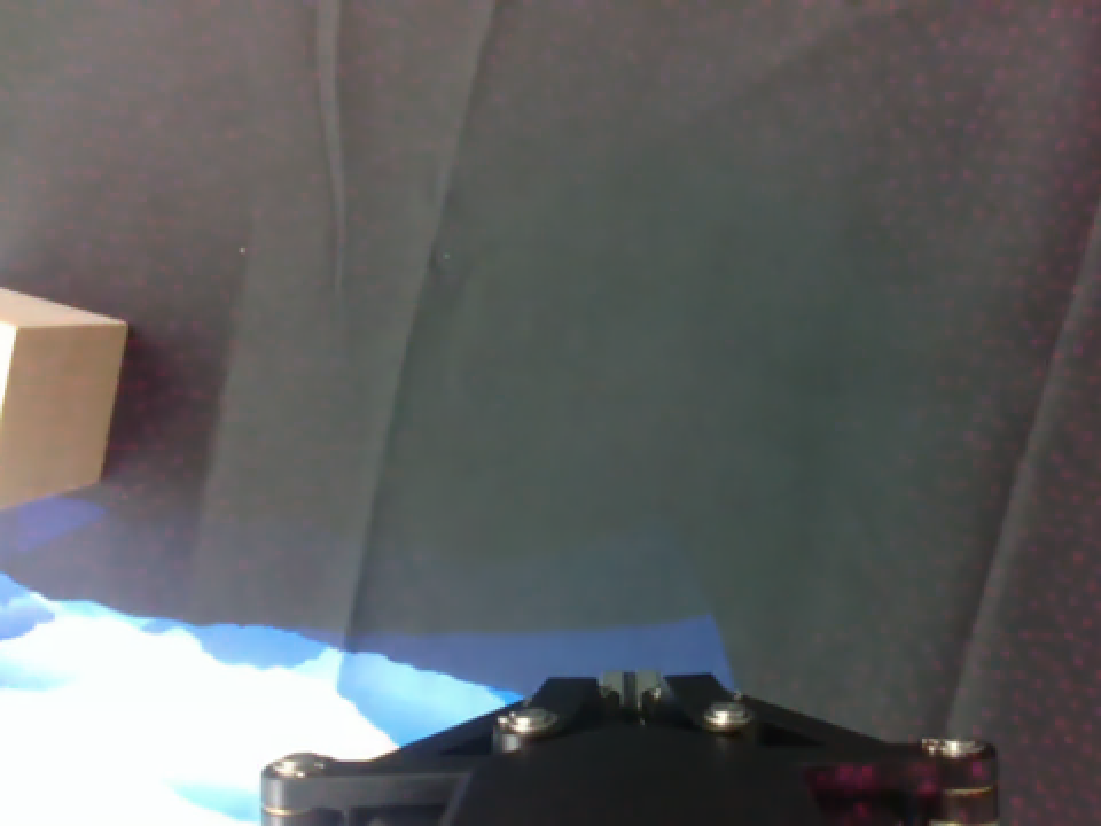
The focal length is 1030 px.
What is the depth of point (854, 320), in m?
0.340
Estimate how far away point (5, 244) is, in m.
0.371
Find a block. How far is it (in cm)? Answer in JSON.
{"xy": [12, 354], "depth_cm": 31.5}
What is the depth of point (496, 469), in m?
0.358
